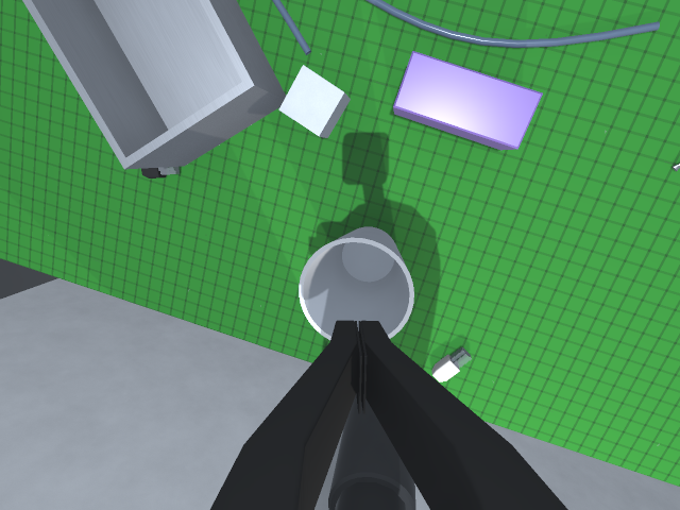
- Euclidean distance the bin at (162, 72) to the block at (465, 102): 10 inches.
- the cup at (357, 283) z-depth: 14 inches.
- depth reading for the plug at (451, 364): 14 inches.
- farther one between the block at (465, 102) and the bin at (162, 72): The bin.
